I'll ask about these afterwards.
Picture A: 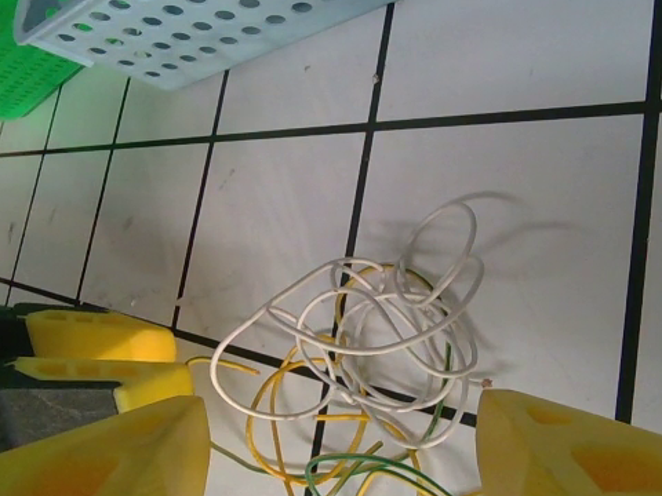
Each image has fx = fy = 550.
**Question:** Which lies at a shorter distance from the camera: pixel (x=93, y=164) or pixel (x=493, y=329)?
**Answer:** pixel (x=493, y=329)

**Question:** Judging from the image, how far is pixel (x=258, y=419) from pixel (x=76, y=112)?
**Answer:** 0.276 m

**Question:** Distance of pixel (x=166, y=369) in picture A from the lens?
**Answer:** 0.206 m

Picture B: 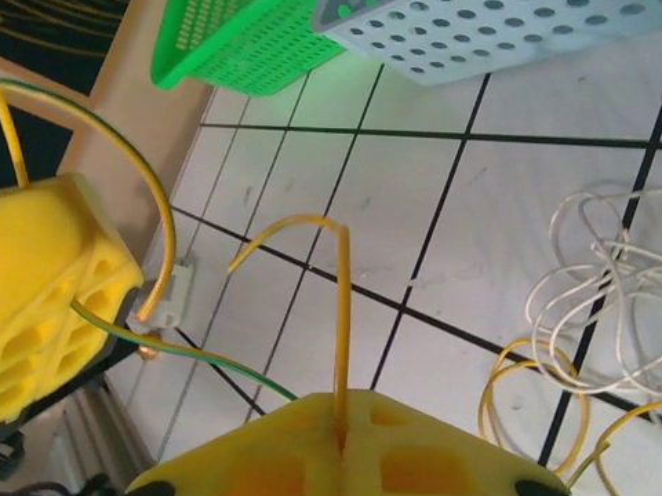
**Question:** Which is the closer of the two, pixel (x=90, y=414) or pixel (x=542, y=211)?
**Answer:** pixel (x=542, y=211)

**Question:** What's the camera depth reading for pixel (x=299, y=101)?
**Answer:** 0.454 m

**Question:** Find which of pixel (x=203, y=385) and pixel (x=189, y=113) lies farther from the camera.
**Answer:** pixel (x=189, y=113)

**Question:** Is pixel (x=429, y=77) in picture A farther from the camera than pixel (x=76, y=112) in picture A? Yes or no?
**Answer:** no

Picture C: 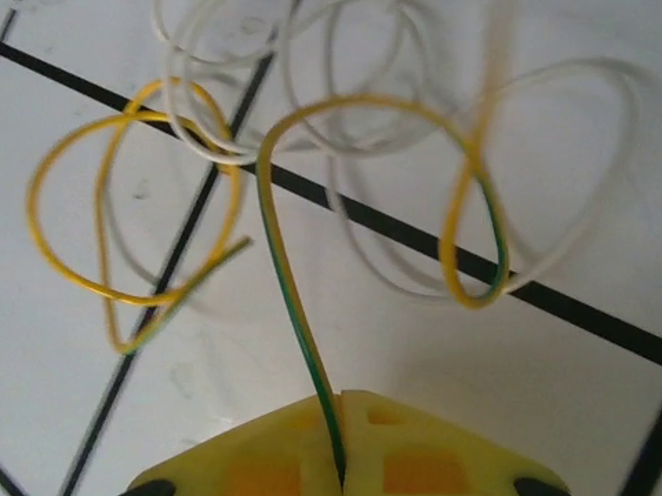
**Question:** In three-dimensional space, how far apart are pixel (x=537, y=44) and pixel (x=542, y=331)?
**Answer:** 0.052 m

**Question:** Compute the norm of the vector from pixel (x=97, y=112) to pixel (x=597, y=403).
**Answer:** 0.135 m

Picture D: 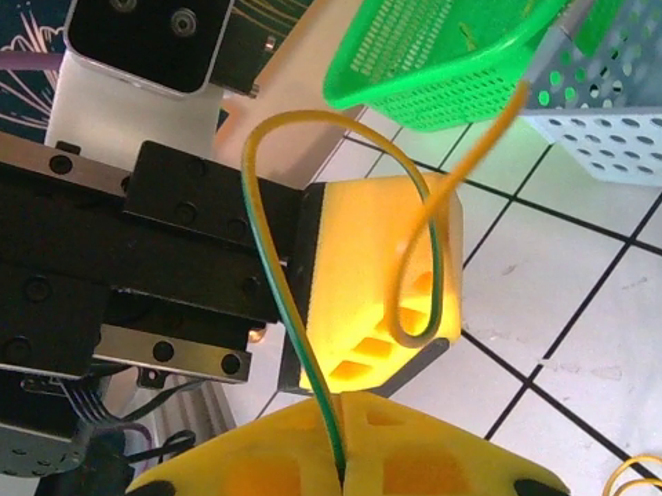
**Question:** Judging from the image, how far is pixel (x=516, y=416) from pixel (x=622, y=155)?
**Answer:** 0.156 m

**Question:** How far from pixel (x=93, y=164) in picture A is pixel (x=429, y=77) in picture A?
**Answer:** 0.246 m

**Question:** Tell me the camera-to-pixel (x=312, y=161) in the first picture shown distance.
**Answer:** 0.234 m

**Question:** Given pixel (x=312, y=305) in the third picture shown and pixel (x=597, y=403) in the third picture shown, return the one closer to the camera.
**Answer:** pixel (x=597, y=403) in the third picture shown

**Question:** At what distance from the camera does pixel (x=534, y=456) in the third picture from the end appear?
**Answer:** 0.217 m

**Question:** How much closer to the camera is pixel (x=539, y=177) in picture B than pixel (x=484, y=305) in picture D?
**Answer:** 0.115 m

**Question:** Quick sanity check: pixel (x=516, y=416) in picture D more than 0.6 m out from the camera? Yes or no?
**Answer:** no

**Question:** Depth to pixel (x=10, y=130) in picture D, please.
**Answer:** 0.593 m

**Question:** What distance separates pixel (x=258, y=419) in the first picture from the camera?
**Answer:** 0.227 m

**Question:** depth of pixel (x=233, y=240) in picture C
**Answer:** 0.121 m

